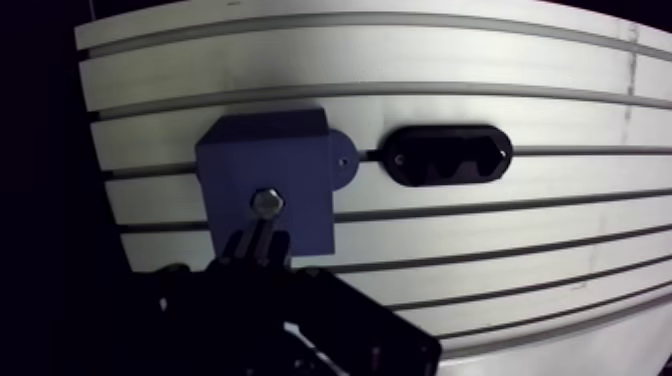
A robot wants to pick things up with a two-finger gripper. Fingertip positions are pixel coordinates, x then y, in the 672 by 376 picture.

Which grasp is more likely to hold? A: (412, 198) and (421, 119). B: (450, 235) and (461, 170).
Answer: A

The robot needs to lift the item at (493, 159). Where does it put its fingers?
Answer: [[448, 191], [454, 119]]

